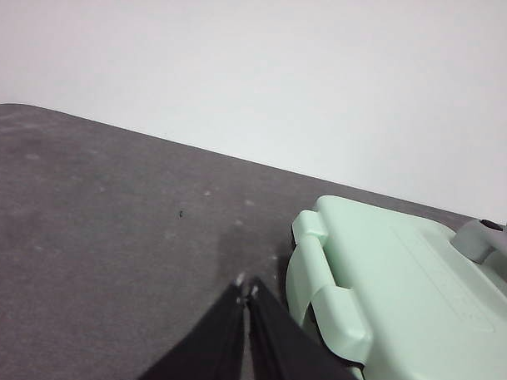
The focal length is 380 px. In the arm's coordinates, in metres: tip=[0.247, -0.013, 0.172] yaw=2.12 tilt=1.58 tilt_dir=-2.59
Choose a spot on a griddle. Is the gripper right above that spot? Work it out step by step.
Griddle: pixel (407, 300)
Spot straight below the gripper: below the image
Offset right in the image ≈ 0.133 m
Offset up in the image ≈ 0.124 m
Image right, in the arm's axes = (cos(yaw), sin(yaw)) = (cos(2.12), sin(2.12)) = (-0.522, 0.853)
Image up, in the arm's axes = (-sin(yaw), cos(yaw)) = (-0.853, -0.522)
Move = offset right × image right + offset up × image up = 0.133 × (-0.522, 0.853) + 0.124 × (-0.853, -0.522) = (-0.175, 0.049) m
New position = tip + move = (0.247, -0.013) + (-0.175, 0.049) = (0.072, 0.036) m
Distance to move = √((-0.175)² + 0.049²) = 0.182 m
Lined up (within 0.02 m)? 0.182 ≥ 0.02, so no
